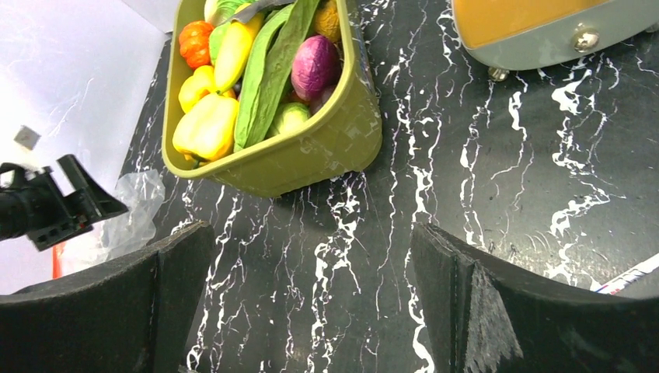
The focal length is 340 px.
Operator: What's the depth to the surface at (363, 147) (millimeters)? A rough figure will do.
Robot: The surface at (363, 147) sits 431 millimetres from the camera.
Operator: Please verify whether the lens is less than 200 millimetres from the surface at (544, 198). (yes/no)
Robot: no
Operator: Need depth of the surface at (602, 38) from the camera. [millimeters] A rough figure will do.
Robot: The image puts the surface at (602, 38) at a depth of 350 millimetres.
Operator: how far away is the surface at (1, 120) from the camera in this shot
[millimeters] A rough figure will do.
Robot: The surface at (1, 120) lies at roughly 623 millimetres from the camera.
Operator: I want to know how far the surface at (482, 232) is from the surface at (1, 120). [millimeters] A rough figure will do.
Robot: Between the surface at (482, 232) and the surface at (1, 120), the distance is 844 millimetres.
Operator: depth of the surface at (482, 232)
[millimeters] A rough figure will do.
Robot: The z-distance from the camera to the surface at (482, 232) is 385 millimetres.
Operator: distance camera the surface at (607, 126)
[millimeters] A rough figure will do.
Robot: Looking through the camera, the surface at (607, 126) is about 360 millimetres away.
